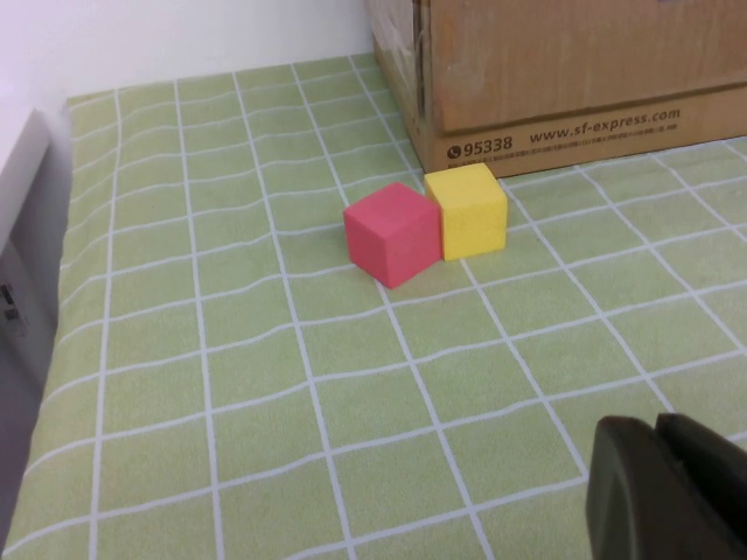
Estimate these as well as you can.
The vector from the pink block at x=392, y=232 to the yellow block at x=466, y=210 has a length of 46 mm.
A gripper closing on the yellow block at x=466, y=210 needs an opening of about 38 mm.
